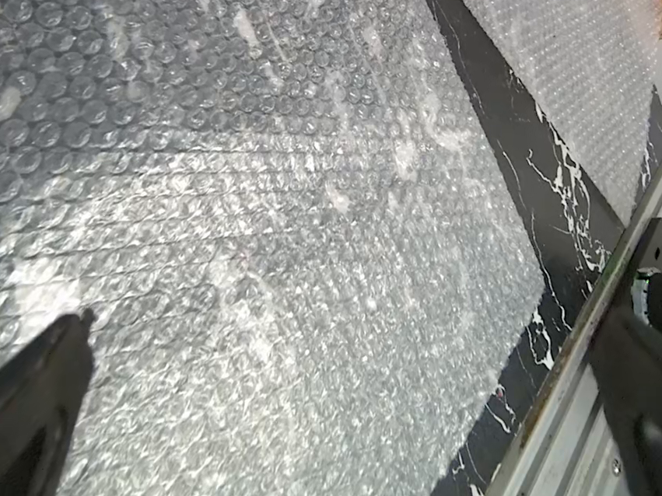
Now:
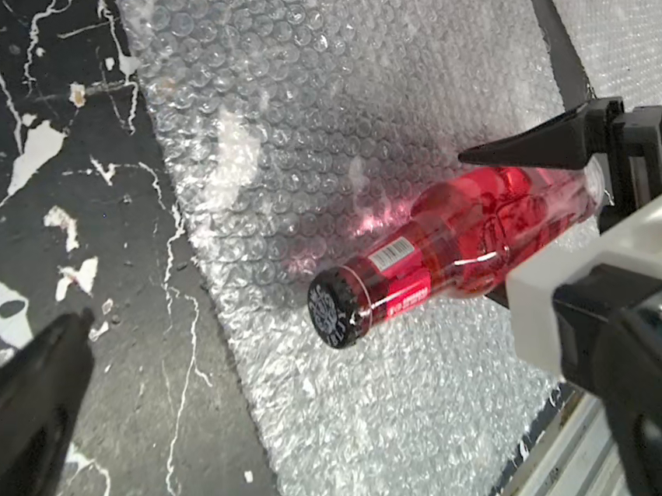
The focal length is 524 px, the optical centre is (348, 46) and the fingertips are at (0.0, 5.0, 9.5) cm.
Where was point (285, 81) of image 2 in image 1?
[106, 196]
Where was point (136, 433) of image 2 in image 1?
out of view
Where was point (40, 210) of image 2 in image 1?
out of view
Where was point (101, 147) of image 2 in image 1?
out of view
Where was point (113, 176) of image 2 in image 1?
out of view
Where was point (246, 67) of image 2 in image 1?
[48, 198]
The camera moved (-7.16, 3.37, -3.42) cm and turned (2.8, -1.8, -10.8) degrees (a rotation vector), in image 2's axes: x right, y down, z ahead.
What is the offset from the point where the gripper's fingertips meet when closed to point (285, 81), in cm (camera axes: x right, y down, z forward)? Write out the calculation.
Match in image 1: (106, 196)
Lens distortion: small
Corrected for the turn = (106, 196) rotated by (-2.8, 1.8, 10.8) degrees = (97, 175)
Shift in x = 97 - 285 = -188 px
Pixels from centre = 97 - 348 = -251 px
Depth = (focal length * move right - pixels from centre * move ahead) / shift = (524 * (-7.16) - (-251) * (-3.42)) / (-188) = (-3751.84 - 858.42) / (-188) = -4610.26 / (-188) = 24.5 cm
Right of the camera = (x - centre x) * depth / focal length = (285 - 348) * 24.5 / 524 = -2.9 cm
Down from the camera = (y - centre y) * depth / focal length = (81 - 46) * 24.5 / 524 = 1.6 cm
Offset = (right, down, depth) - fingertips = (-2.9, 1.6, 24.5) - (0.0, 5.0, 9.5) = (-2.9, -3.4, 15.0) cm
Would closing now pinch that exact spot? no
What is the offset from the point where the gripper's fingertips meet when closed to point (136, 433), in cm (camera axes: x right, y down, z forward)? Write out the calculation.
Match in image 1: out of view, so can't triangulate
Estimated depth ~ 18.1 cm
Right of the camera ~ -7.3 cm
Down from the camera ~ 12.6 cm
Offset = (right, down, depth) - fingertips = (-7.3, 12.6, 18.1) - (0.0, 5.0, 9.5) = (-7.3, 7.6, 8.6) cm
Would closing now pinch that exact spot? no
